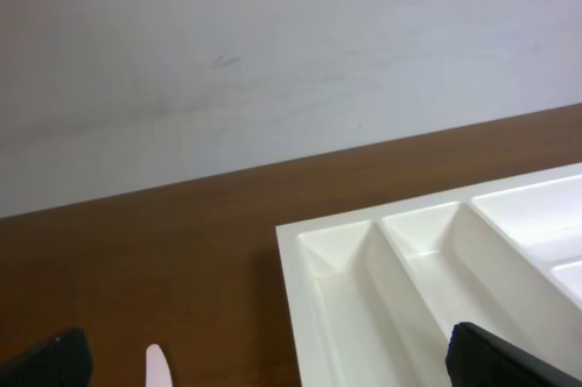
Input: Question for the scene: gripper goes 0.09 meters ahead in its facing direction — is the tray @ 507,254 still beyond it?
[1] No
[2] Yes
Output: [2] Yes
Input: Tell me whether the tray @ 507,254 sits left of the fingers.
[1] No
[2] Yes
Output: [1] No
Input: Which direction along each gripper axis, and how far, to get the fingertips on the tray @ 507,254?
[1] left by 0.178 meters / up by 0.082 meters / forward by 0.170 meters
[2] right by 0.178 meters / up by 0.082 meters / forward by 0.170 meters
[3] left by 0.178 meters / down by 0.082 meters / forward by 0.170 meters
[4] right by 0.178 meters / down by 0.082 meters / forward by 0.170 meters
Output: [4] right by 0.178 meters / down by 0.082 meters / forward by 0.170 meters
